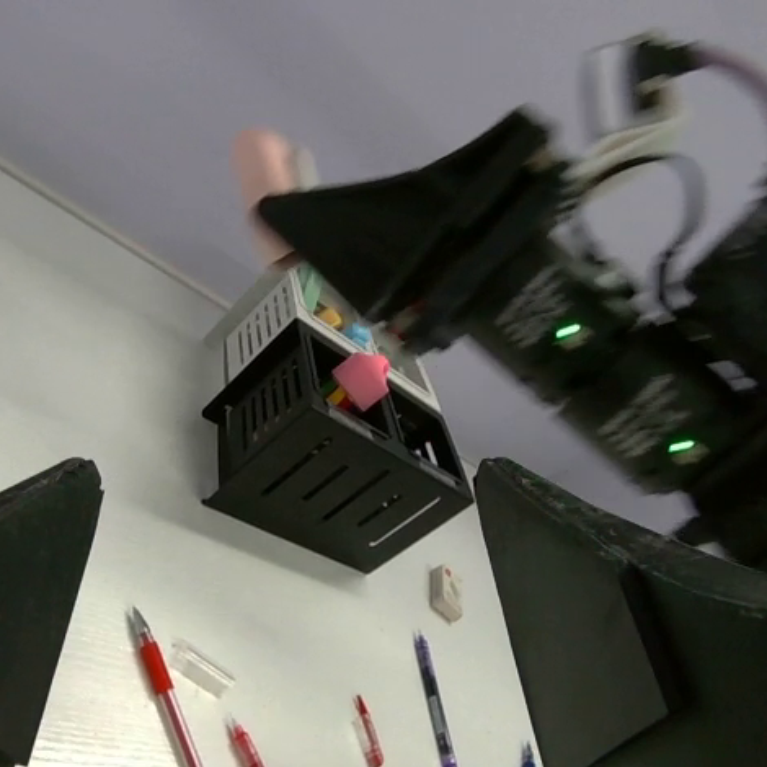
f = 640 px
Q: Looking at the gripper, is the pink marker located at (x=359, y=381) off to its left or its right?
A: right
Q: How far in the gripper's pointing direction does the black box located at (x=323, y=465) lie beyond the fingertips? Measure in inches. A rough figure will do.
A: 7 inches
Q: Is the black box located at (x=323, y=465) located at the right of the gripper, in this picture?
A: yes
